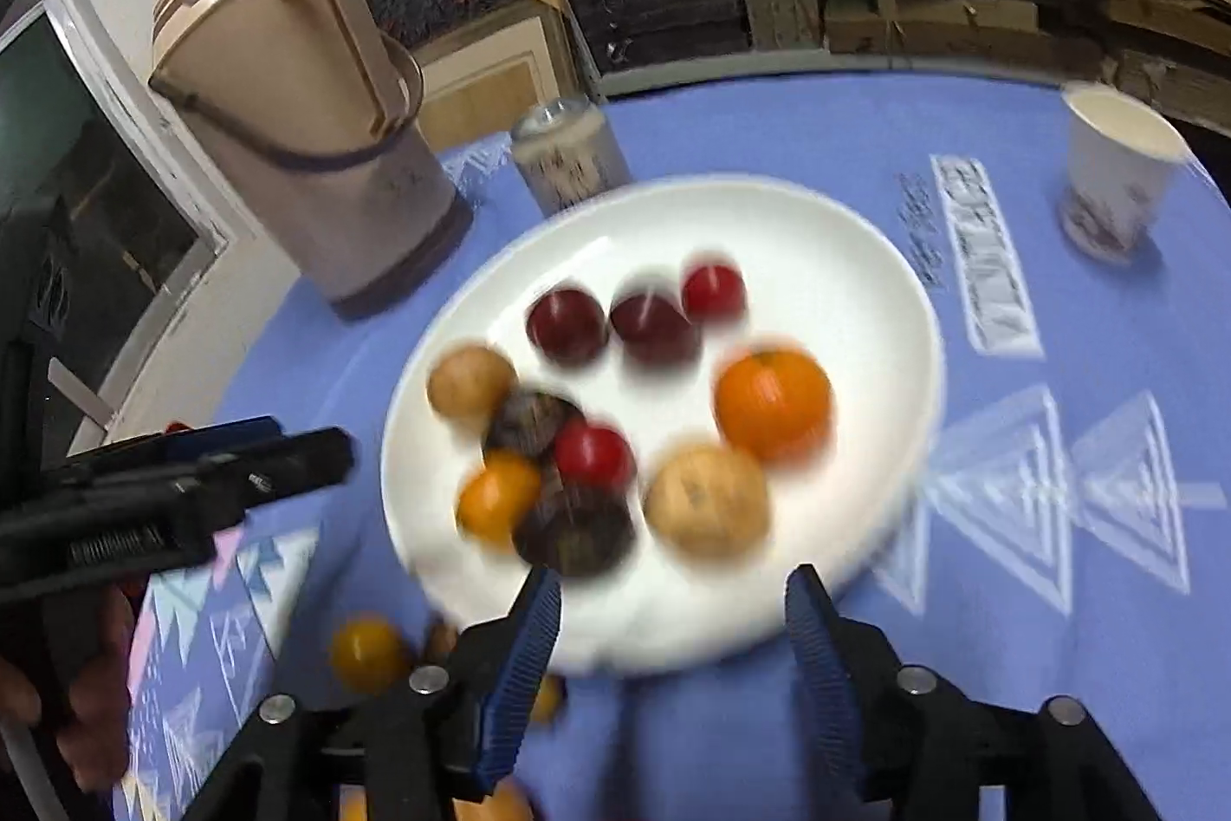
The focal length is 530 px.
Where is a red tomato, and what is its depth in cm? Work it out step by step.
Location: (590, 452)
Edge pixels: (554, 445), (634, 463)
Apparent size = √((634 − 554)² + (463 − 445)²) = 82 px
Real size ≈ 3.2 cm
Distance = focal length × real size ÷ apparent size = 530 × 3.2 ÷ 82 = 20.7 cm
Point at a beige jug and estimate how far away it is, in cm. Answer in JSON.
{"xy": [301, 104], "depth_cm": 23.3}
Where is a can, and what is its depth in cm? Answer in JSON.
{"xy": [566, 151], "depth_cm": 26.9}
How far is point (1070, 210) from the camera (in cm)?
21.4
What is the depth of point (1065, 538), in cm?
15.8
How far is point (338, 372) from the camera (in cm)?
35.4
